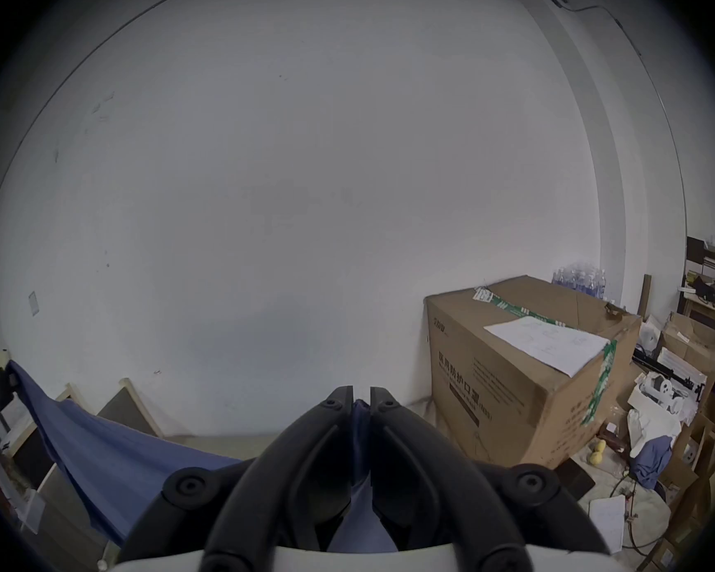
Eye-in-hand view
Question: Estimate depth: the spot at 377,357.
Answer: 93.5 centimeters

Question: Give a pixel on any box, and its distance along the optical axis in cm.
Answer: 521,377, 36.7 centimeters

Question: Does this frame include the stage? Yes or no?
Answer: No

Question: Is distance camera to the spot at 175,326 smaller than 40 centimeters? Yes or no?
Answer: No

